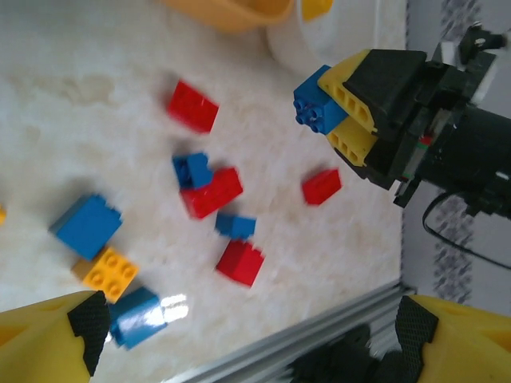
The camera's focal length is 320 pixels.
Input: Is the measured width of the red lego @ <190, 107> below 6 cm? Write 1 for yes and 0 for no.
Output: 1
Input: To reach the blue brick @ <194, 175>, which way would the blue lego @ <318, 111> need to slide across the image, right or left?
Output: left
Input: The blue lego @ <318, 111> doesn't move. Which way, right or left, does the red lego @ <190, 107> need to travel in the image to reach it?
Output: right
